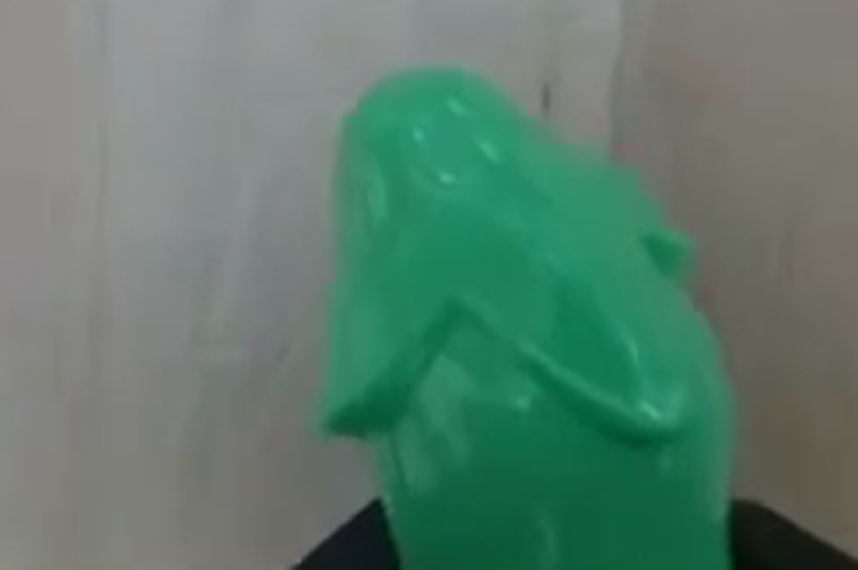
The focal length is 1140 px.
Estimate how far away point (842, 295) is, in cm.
10.7
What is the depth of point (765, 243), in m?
0.11
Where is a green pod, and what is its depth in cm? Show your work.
Position in the image: (534, 564)
Endpoints: (389, 534), (728, 516)
Apparent span = √((728 − 389)² + (534 − 516)²) = 339 px
Actual span ≈ 2.6 cm
Distance = focal length × actual span ÷ apparent span = 1140 × 2.6 ÷ 339 = 8.7 cm
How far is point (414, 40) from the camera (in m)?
0.10
